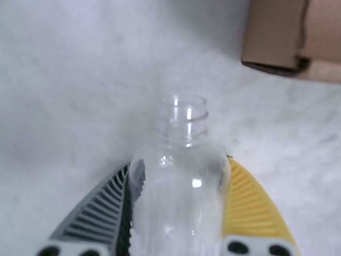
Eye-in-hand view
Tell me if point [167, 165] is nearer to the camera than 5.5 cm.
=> no
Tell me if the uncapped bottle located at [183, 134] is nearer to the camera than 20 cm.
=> yes
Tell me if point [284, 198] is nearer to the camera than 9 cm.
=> no
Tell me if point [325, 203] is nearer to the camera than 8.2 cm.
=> no
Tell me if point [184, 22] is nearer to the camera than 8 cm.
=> no
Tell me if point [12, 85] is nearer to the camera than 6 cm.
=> no
